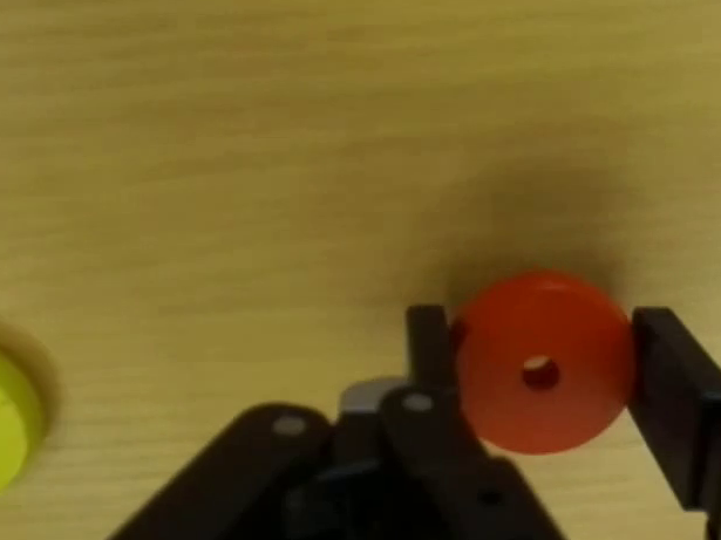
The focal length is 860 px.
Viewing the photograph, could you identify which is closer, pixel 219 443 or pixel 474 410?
pixel 219 443

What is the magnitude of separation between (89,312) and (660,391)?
0.12m

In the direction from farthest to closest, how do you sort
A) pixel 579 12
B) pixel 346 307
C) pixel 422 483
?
pixel 346 307, pixel 579 12, pixel 422 483

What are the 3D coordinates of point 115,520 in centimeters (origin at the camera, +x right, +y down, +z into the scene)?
(-5.8, 5.9, 20.7)

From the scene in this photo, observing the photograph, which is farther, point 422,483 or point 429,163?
point 429,163

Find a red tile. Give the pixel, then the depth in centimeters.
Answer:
(546,411), 16.9 centimeters

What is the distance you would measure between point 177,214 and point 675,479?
0.11 m

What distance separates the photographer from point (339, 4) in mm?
158

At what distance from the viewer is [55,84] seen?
0.543 ft

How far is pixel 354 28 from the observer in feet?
0.52

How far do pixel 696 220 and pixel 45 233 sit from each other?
0.13 metres

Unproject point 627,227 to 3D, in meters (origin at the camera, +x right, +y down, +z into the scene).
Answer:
(0.055, -0.009, 0.174)

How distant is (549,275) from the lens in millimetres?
164

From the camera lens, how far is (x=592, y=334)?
6.38 inches

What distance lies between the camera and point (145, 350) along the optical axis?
0.19 m

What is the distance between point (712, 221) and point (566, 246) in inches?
1.17

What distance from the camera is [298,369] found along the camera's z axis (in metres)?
0.19

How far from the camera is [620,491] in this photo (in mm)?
201
